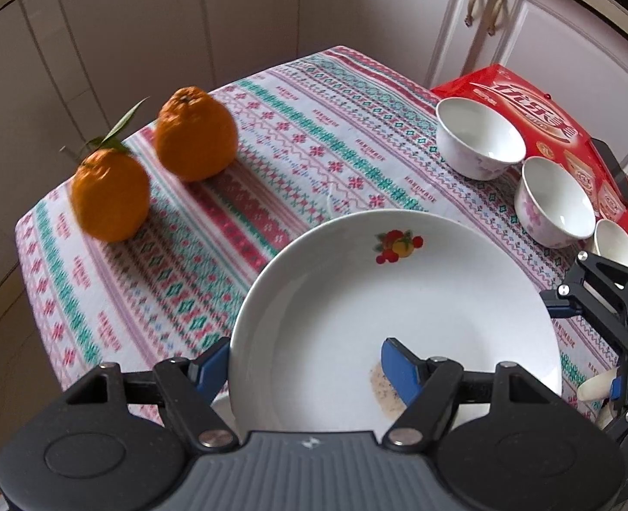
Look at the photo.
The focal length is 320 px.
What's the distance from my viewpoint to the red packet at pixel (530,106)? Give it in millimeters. Roughly 460 millimeters.
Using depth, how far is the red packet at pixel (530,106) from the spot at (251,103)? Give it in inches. Roughly 20 inches.
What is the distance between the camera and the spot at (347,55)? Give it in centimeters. Roughly 45 centimeters.
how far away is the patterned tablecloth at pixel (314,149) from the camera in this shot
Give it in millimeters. Roughly 329 millimeters.
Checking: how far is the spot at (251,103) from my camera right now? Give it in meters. Roughly 0.36 meters.
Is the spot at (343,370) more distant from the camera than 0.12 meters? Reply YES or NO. YES.
